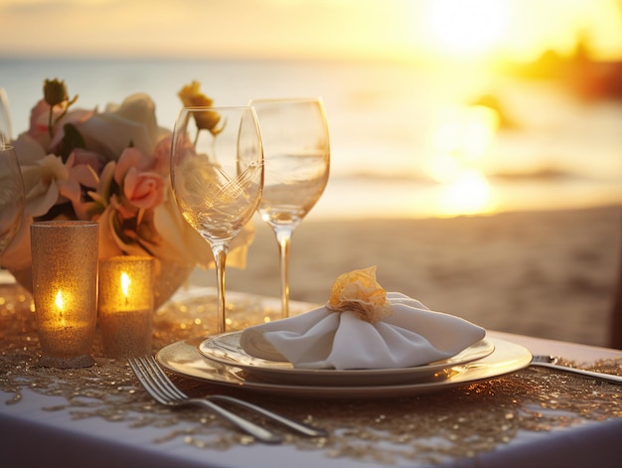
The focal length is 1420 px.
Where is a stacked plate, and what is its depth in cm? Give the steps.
Position in the image: (338, 383)
Edges: (159, 362), (526, 365)
Apparent span = √((526 − 159)² + (365 − 362)²) = 367 px
Real span ≈ 29.6 cm
Distance from the camera = focal length × real span / apparent span = 1420 × 29.6 / 367 = 114.5 cm
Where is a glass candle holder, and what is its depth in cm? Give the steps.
Position in the image: (65, 290)
Edges: (64, 221), (66, 368)
Apparent span = √((66 − 64)² + (368 − 221)²) = 147 px
Real span ≈ 13.6 cm
Distance from the camera = focal length × real span / apparent span = 1420 × 13.6 / 147 = 131.4 cm
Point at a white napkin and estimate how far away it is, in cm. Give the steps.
Position in the image: (362, 338)
Edges: (240, 342), (485, 332)
Apparent span = √((485 − 240)² + (342 − 332)²) = 245 px
Real span ≈ 19.9 cm
Distance from the camera = focal length × real span / apparent span = 1420 × 19.9 / 245 = 115.3 cm
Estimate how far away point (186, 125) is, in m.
1.264
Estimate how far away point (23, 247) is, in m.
1.459
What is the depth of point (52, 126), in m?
1.528
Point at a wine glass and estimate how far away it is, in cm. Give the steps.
Position in the image: (217, 178)
Edges: (215, 108), (221, 333)
Apparent span = √((221 − 215)² + (333 − 108)²) = 225 px
Real span ≈ 20.1 cm
Distance from the camera = focal length × real span / apparent span = 1420 × 20.1 / 225 = 126.9 cm
